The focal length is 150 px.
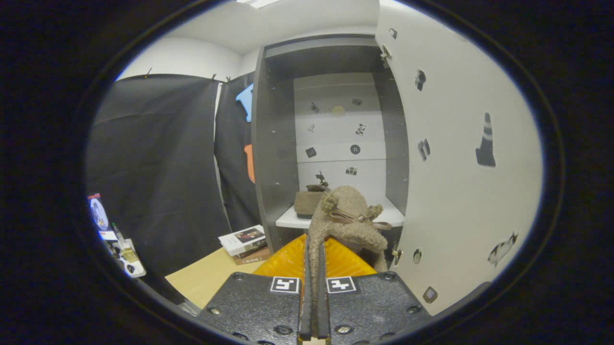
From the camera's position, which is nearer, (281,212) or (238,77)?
(281,212)

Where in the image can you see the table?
(206, 280)

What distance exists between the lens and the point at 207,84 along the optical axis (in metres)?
0.829

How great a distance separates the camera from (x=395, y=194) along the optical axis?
1.482 ft

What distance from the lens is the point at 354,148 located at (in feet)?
1.880

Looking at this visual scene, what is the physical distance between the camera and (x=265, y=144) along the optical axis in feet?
1.322

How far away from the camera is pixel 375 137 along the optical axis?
549 mm

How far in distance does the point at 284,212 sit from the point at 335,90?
0.588 meters

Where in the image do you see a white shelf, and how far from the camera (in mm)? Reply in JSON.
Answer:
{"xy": [294, 219], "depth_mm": 428}

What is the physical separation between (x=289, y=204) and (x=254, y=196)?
0.532 metres

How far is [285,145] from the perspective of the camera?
20.62 inches

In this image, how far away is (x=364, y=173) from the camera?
574 mm

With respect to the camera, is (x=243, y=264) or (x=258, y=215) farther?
(x=258, y=215)

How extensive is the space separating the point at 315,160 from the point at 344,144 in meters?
0.135

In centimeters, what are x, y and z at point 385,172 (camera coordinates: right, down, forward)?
(28.8, -0.7, 55.5)

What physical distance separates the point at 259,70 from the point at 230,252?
802 millimetres

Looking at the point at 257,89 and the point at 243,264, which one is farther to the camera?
the point at 243,264

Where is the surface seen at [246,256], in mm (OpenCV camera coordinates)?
(-310, 447, 584)

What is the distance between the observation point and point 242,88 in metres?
0.972
